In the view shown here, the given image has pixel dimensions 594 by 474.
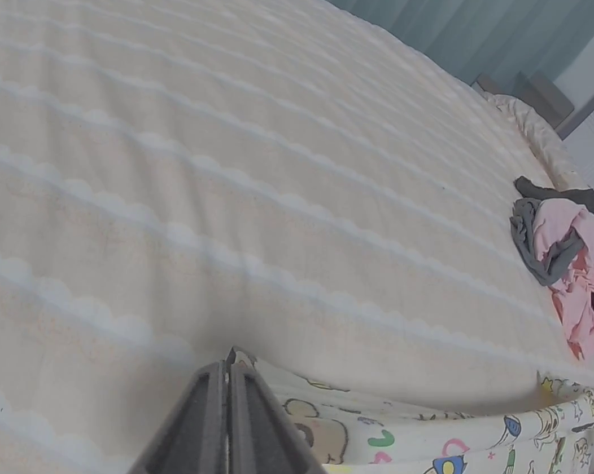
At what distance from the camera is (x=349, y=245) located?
273mm

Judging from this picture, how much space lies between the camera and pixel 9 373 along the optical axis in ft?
0.341

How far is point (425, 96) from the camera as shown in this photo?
64.0cm

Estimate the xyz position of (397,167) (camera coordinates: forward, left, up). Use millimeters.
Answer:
(389, -136, 90)

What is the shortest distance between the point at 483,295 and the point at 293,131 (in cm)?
30.2

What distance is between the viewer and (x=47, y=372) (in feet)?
0.383

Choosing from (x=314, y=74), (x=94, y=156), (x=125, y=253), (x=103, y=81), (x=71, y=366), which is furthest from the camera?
(x=314, y=74)

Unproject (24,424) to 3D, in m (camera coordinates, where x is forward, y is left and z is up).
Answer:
(0.097, 0.137, -0.107)

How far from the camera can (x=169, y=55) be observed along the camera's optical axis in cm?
30.6

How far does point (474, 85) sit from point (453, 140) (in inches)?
46.12

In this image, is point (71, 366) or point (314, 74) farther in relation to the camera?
point (314, 74)

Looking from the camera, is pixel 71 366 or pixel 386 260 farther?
pixel 386 260

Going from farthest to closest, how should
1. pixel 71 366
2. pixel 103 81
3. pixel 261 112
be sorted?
pixel 261 112 → pixel 103 81 → pixel 71 366

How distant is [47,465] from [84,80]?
333 millimetres

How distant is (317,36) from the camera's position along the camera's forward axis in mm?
553

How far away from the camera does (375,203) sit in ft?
1.064

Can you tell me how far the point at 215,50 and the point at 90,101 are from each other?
212 mm

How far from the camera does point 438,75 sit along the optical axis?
81.1 cm

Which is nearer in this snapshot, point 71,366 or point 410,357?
point 71,366

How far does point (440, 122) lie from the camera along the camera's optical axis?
58.2 centimetres

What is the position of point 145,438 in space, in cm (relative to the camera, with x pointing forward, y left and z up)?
(12.8, 7.6, -11.3)

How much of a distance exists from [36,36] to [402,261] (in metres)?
0.516

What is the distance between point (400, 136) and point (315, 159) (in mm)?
209
